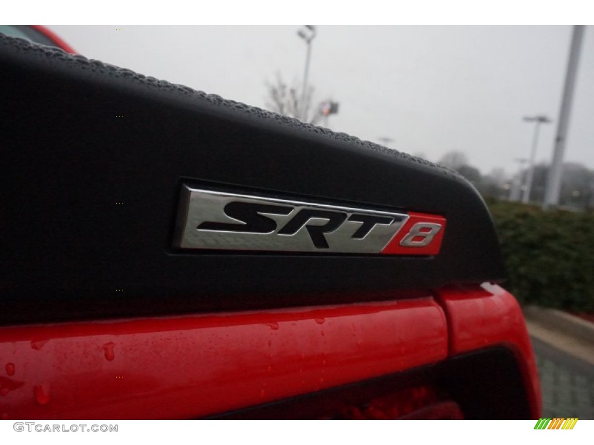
**What's the distance to the srt8 badge from the camera position? (Unit: inches)**
10

**Estimate the camera's range to pixel (x=501, y=314). (Unit: inches)**
13

**Can you tell me whether pixel (x=442, y=227) or pixel (x=49, y=230) is closer to the camera?**
pixel (x=49, y=230)

**Find the distance between pixel (x=244, y=241) and the camera. (Unit: inches)**
9

